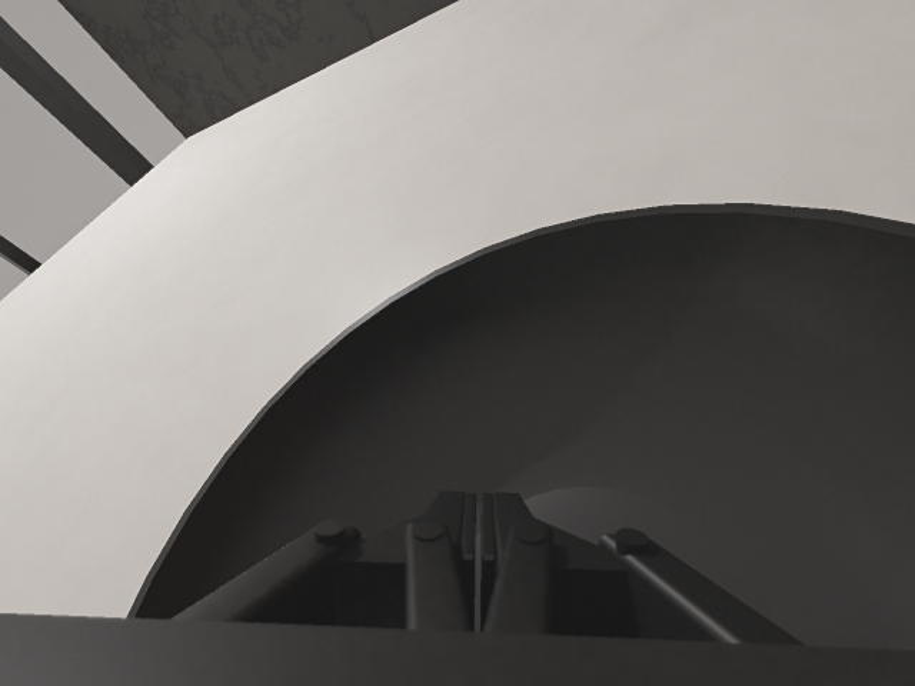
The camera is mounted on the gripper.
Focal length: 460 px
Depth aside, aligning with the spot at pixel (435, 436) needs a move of 1.3 centimeters to the left and 0.4 centimeters up.
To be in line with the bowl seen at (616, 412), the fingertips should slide 3.6 centimeters to the right.
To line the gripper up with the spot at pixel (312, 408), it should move 4.9 centimeters to the left and 1.3 centimeters up.
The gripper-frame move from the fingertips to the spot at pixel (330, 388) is 4.4 centimeters to the left, 1.9 centimeters up and 4.8 centimeters forward.
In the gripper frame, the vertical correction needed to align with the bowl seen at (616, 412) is 1.6 centimeters up.
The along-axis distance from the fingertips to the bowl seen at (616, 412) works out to 3.6 centimeters.
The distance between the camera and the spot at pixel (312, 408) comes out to 13.5 centimeters.
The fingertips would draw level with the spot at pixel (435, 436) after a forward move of 4.8 centimeters.
